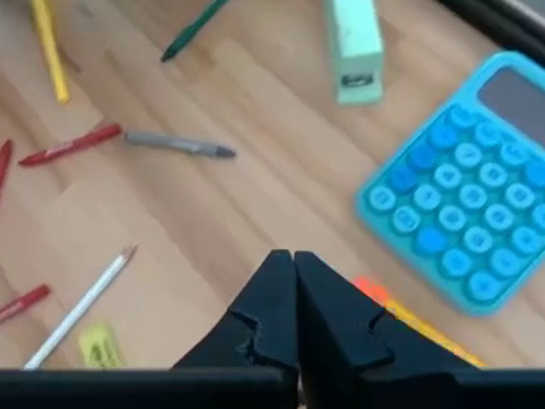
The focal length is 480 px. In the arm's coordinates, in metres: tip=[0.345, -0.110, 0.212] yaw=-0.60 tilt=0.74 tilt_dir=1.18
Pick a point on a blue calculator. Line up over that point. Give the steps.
Blue calculator: pixel (497, 176)
Where the gripper would land: (327, 331)
Offset right in the picture ≈ 0.113 m
Offset up in the picture ≈ 0.090 m
Picture right, in the arm's axes = (cos(yaw), sin(yaw)) = (cos(-0.60), sin(-0.60)) = (0.825, -0.565)
Picture up, in the arm's axes = (-sin(yaw), cos(yaw)) = (0.565, 0.825)
Move = offset right × picture right + offset up × picture up = 0.113 × (0.825, -0.565) + 0.090 × (0.565, 0.825) = (0.144, 0.010) m
Goal = tip + move = (0.345, -0.110) + (0.144, 0.010) = (0.489, -0.100) m
Length of the move = √(0.144² + 0.010²) = 0.144 m
Lined up to begin with (within 0.02 m)? 0.144 ≥ 0.02, so no
